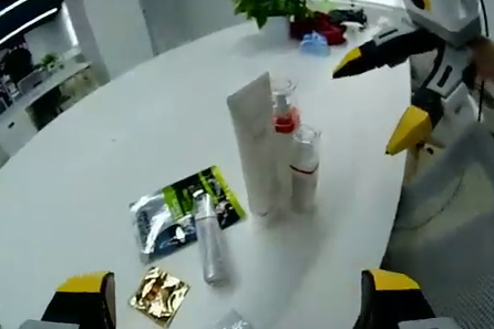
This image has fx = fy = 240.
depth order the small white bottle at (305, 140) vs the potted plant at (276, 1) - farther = potted plant
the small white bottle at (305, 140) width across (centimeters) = 3
